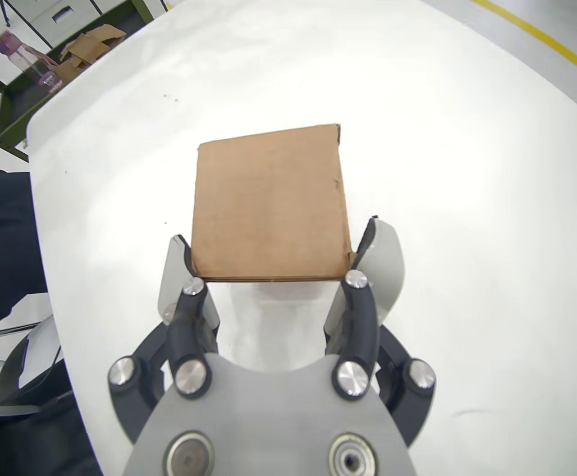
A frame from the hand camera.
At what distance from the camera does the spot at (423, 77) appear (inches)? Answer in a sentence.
The spot at (423, 77) appears at a camera distance of 8.7 in.
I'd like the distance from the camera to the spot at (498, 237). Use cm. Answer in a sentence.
Relative to the camera, the spot at (498, 237) sits at a depth of 16.6 cm.
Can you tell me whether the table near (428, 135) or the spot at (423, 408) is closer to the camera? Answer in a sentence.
Comparing how far the table near (428, 135) and the spot at (423, 408) are from the camera, the nearer is the spot at (423, 408).
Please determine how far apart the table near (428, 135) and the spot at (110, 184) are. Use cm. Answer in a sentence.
The Euclidean distance from the table near (428, 135) to the spot at (110, 184) measures 36.4 cm.
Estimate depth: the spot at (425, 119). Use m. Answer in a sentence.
From where the picture was taken, the spot at (425, 119) is about 0.208 m away.
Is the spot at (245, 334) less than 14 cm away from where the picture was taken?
No
